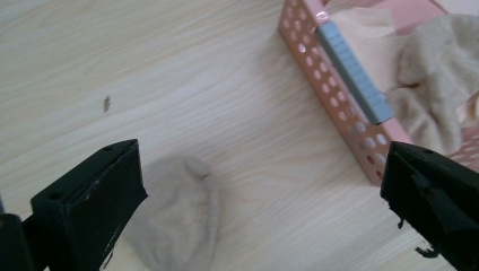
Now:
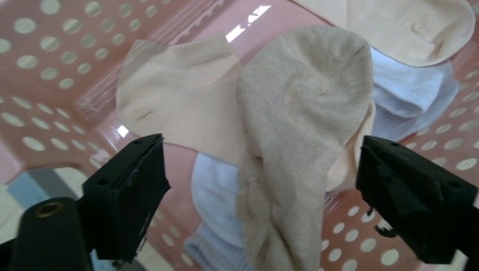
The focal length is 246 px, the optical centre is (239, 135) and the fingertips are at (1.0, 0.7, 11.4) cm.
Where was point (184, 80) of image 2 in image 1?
[357, 31]
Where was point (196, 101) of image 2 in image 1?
[362, 46]
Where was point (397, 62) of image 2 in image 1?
out of view
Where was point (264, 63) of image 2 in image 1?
[432, 27]
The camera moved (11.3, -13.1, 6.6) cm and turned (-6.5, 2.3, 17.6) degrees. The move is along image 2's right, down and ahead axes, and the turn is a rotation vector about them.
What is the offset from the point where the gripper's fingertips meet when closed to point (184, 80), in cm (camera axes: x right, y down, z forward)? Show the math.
In image 1: (357, 31)
Lens distortion: small
Without the rotation = (357, 31) rotated by (6.5, -2.3, -17.6) degrees = (310, -33)
Parallax in x = 310 - 184 = 126 px
Pixels from centre = 310 - 239 = 71 px
Depth = (focal length * move right - pixels from centre * move ahead) / parallax = (246 * 11.3 - 71 * 6.6) / 126 = (2779.8 - 468.6) / 126 = 2311.2 / 126 = 18.3 cm
Right of the camera = (x - centre x) * depth / focal length = (184 - 239) * 18.3 / 246 = -4.1 cm
Down from the camera = (y - centre y) * depth / focal length = (80 - 135) * 18.3 / 246 = -4.1 cm
Offset = (right, down, depth) - fingertips = (-4.1, -4.1, 18.3) - (1.0, 0.7, 11.4) = (-5.1, -4.8, 6.9) cm
Would the fingertips close on that exact spot? no
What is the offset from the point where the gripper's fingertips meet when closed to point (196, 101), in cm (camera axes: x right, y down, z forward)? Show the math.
In image 1: (362, 46)
Lens distortion: small
Without the rotation = (362, 46) rotated by (6.5, -2.3, -17.6) degrees = (319, -18)
Parallax in x = 319 - 196 = 123 px
Pixels from centre = 319 - 239 = 80 px
Depth = (focal length * move right - pixels from centre * move ahead) / parallax = (246 * 11.3 - 80 * 6.6) / 123 = (2779.8 - 528) / 123 = 2251.8 / 123 = 18.3 cm
Right of the camera = (x - centre x) * depth / focal length = (196 - 239) * 18.3 / 246 = -3.2 cm
Down from the camera = (y - centre y) * depth / focal length = (101 - 135) * 18.3 / 246 = -2.5 cm
Offset = (right, down, depth) - fingertips = (-3.2, -2.5, 18.3) - (1.0, 0.7, 11.4) = (-4.2, -3.2, 6.9) cm
Would the fingertips close on that exact spot? no
